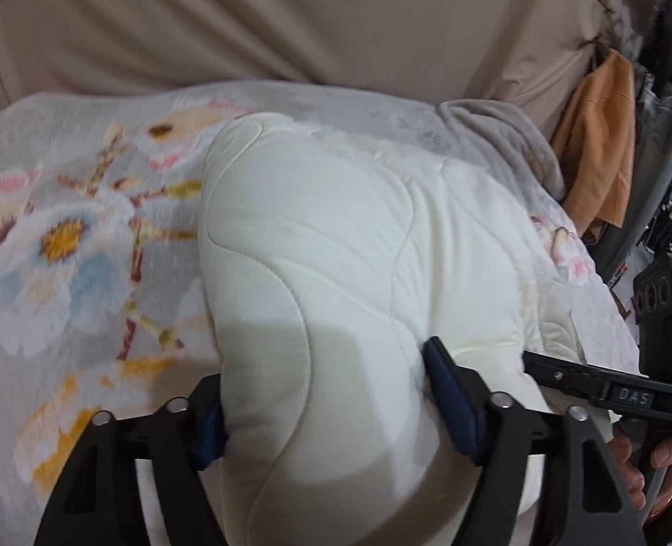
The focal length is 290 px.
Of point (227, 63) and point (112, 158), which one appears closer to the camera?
point (112, 158)

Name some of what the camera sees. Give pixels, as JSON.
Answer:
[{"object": "cream quilted padded jacket", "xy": [338, 263]}, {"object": "pale grey fleece blanket", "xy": [79, 254]}, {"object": "beige curtain", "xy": [290, 18]}, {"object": "orange garment", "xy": [596, 132]}]

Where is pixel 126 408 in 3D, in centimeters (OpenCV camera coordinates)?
(-14.6, 9.5, 14.6)

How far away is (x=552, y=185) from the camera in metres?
0.546

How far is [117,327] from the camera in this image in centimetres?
17.5

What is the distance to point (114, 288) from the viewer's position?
192 mm

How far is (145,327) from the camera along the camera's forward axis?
184 mm

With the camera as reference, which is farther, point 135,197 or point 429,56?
point 429,56

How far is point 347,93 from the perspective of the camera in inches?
18.20

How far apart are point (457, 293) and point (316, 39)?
1.531ft

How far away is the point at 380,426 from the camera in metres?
0.081

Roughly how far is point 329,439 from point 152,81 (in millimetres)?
542

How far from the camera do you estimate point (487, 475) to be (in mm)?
46

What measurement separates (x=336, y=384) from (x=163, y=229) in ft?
0.798

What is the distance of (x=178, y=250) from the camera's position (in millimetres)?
234

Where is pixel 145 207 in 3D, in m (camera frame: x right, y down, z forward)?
(-0.201, -0.068, 0.252)

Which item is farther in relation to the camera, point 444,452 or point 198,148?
point 198,148

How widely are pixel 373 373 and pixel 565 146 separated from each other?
0.821 m
